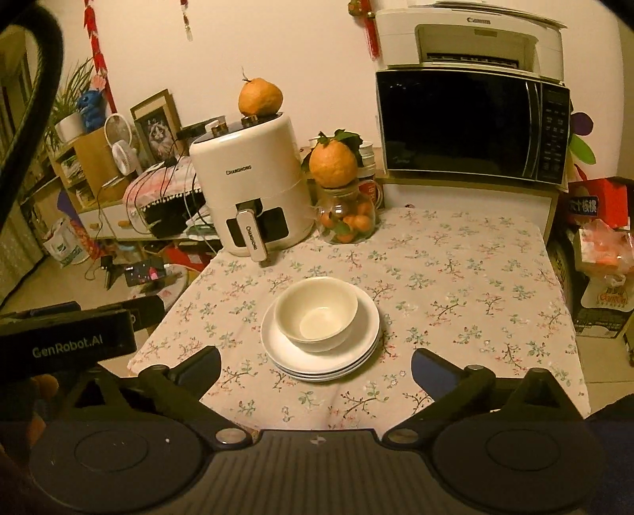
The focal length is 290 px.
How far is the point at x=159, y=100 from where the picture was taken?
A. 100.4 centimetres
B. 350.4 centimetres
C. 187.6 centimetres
A.
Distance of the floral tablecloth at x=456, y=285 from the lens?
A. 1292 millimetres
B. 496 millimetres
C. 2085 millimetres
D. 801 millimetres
B.
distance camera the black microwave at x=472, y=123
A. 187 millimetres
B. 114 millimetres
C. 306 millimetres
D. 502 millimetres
D.
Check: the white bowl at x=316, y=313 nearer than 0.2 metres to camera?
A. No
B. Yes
A.
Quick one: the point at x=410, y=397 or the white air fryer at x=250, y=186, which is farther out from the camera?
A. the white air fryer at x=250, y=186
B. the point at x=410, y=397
A.
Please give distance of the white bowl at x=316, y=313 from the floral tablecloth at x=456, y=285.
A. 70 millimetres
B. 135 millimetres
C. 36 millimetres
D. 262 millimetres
D.
